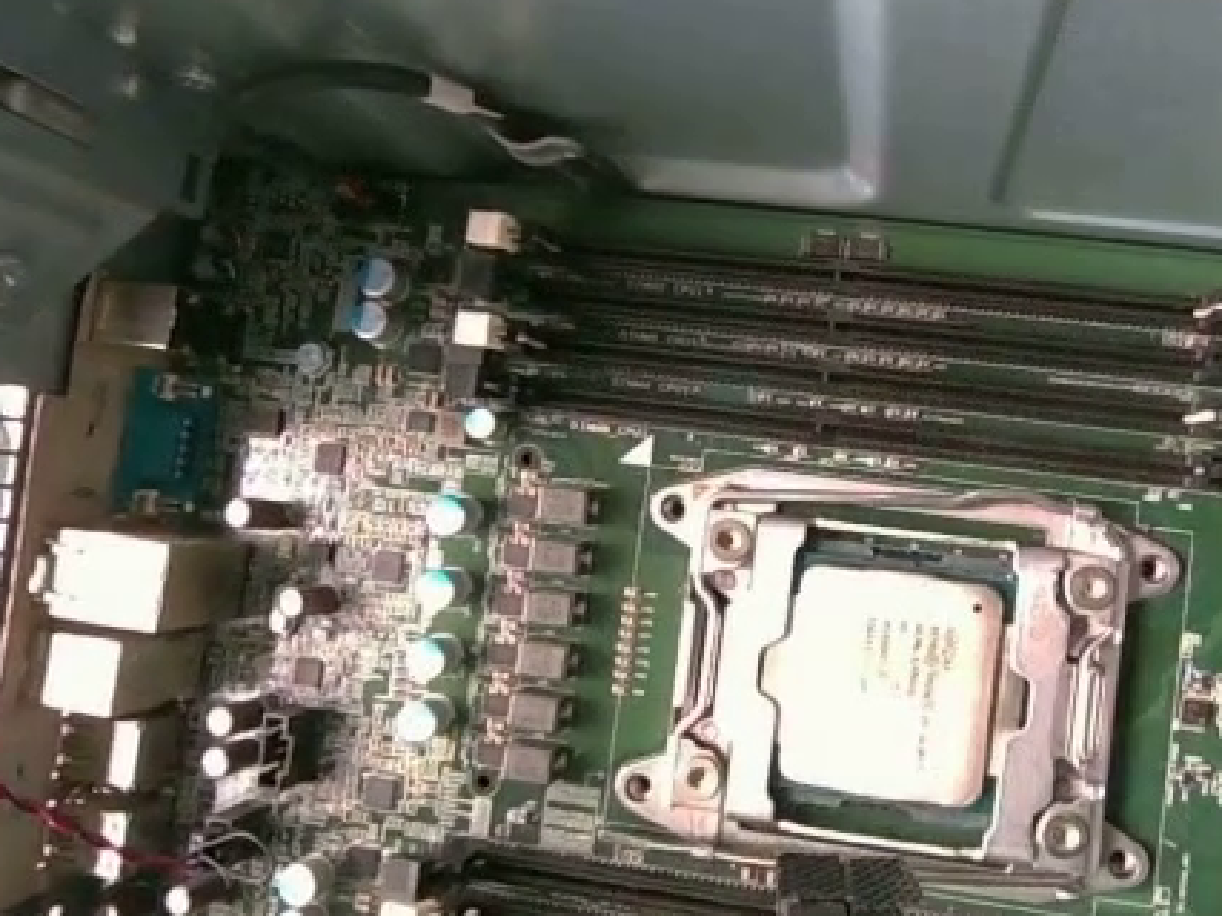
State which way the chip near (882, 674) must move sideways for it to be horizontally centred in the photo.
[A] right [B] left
[B]
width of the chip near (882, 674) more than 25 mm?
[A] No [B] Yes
[B]
